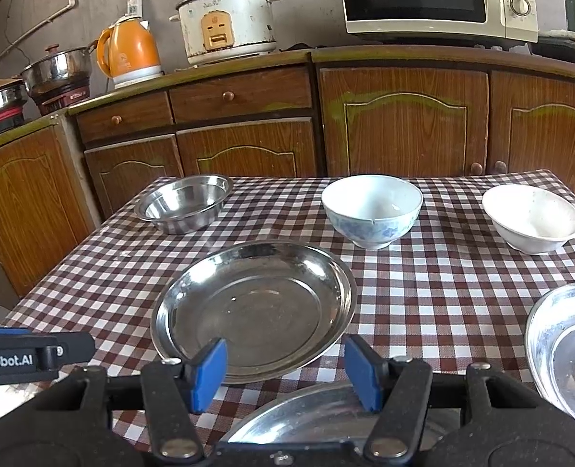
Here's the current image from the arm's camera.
the depth at point column 381, row 267?
41.2 cm
How far into the scene is point column 452, row 76, counting from the camera?
63.2 cm
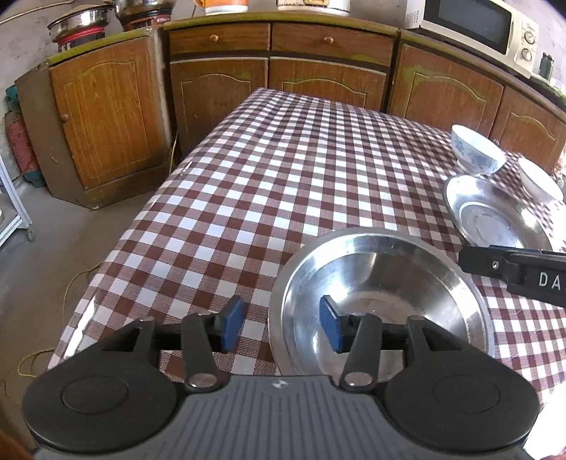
the depth at point column 250, row 349?
18.1 cm
How far into the scene is point column 69, row 181, counting from the camera?
83.7 cm
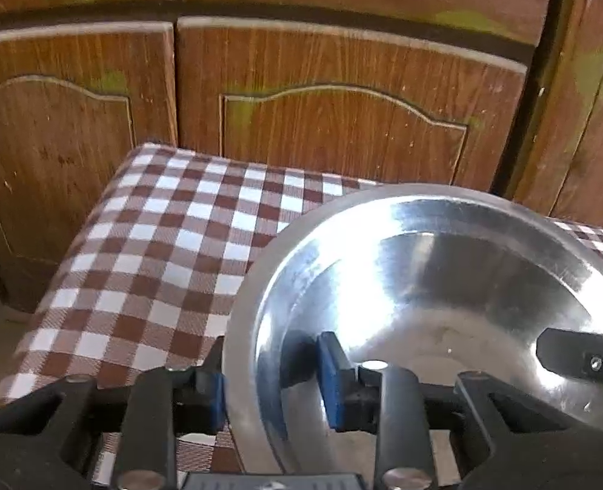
the depth at point column 181, row 411?
9.8 cm
How far into the scene is point column 343, row 31, counting from the camera?
40.3 cm
